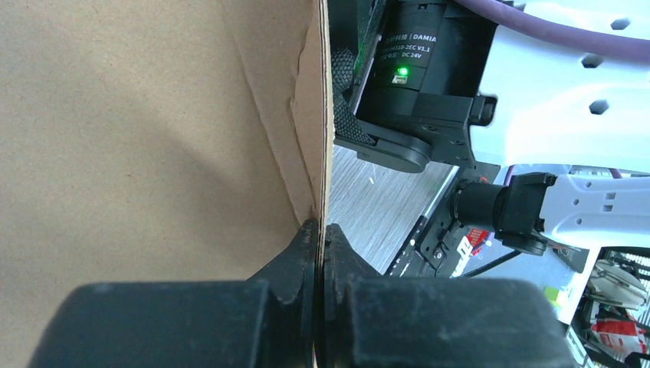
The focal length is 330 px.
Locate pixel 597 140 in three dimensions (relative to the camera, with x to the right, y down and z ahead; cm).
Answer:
(10.2, -1.7, 12.3)

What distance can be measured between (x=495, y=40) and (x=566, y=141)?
5.1cm

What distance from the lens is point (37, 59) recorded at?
156mm

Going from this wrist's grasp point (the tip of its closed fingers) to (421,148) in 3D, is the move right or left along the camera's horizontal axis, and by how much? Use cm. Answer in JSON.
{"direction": "right", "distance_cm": 4.9}

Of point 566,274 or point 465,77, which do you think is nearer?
point 465,77

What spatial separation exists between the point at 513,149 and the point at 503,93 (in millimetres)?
23

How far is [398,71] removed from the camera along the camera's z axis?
156 mm

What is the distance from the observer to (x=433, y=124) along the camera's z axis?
14.4 centimetres

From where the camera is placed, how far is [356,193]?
1.211 ft

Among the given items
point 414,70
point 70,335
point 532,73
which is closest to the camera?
point 70,335

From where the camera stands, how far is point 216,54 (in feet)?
0.55

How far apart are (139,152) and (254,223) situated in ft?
0.23

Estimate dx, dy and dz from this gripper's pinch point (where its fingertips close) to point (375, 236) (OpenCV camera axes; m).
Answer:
(0.063, 0.042, 0.242)

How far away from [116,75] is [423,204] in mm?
366

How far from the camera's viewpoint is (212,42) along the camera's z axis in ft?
0.55

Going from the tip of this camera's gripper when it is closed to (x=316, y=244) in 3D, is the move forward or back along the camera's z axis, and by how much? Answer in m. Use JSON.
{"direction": "back", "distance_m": 0.041}

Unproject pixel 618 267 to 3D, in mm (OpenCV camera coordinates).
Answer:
(2498, 696, 2789)

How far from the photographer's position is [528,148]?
13.6cm

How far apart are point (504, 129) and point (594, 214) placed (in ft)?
0.79

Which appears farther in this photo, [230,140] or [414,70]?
[230,140]

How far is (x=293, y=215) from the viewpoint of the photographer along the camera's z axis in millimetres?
179

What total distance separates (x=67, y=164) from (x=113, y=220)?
3.5 cm

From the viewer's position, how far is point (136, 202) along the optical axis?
0.18 metres

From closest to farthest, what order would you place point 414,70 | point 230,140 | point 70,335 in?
point 70,335 → point 414,70 → point 230,140

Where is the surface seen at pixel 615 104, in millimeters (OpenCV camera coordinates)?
(105, -29, 118)

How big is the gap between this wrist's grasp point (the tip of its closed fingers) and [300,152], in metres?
0.04
